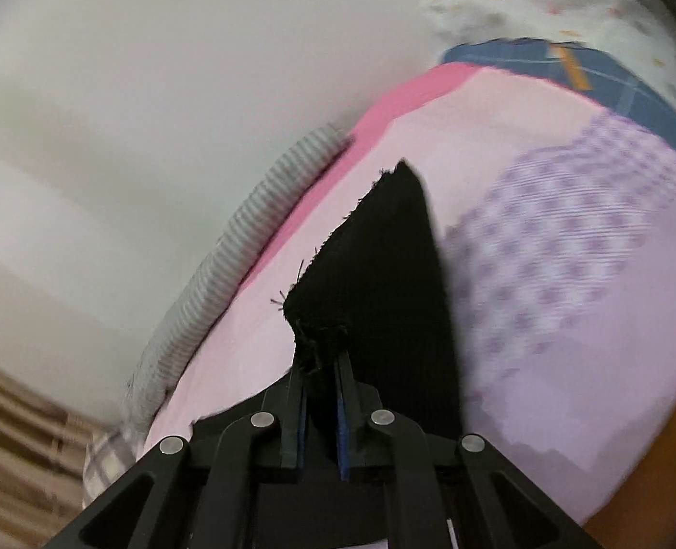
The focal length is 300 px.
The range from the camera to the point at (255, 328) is 47.8cm.
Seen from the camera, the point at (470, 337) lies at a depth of 20.5cm.
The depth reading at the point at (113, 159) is 46.4cm.
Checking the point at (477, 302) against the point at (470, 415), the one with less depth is the point at (470, 415).
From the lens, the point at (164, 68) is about 40.6cm away.
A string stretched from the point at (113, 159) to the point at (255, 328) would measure 48.1cm.
